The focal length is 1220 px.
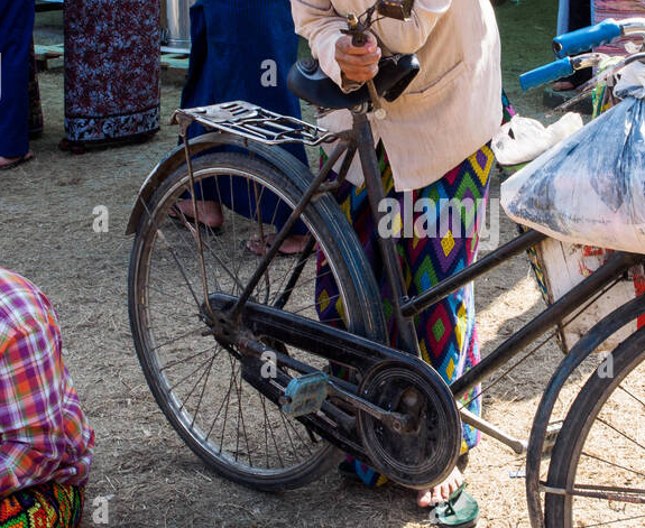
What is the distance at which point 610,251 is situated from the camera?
2.31 meters

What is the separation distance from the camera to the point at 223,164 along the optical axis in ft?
10.1

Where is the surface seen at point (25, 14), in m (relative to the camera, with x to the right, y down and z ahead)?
(-1.41, -1.19, 6.00)

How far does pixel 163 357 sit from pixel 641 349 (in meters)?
2.04

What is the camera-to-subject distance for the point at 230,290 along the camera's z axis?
390cm

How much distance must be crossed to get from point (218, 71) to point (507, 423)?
190 centimetres

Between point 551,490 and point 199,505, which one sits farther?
point 199,505

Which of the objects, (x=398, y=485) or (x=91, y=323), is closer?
(x=398, y=485)

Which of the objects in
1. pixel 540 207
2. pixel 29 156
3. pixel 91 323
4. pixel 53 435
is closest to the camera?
pixel 540 207

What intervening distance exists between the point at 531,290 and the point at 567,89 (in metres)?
3.75

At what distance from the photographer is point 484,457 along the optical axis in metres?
3.36

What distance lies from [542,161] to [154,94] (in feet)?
14.7

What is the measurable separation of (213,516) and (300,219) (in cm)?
82

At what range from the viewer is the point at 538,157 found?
2.28 metres

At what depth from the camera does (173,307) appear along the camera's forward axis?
433 cm

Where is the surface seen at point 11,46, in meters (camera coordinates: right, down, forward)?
(-1.46, -1.03, 5.97)

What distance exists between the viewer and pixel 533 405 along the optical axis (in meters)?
3.60

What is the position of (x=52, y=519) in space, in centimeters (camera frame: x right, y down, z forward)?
(-59, 56, 273)

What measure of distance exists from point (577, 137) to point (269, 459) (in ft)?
5.18

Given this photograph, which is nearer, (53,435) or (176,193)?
(53,435)

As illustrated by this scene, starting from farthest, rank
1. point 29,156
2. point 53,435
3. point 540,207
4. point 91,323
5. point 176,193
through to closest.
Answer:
1. point 29,156
2. point 91,323
3. point 176,193
4. point 53,435
5. point 540,207

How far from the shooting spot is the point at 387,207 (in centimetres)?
274

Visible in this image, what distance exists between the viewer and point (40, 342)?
2.66 meters
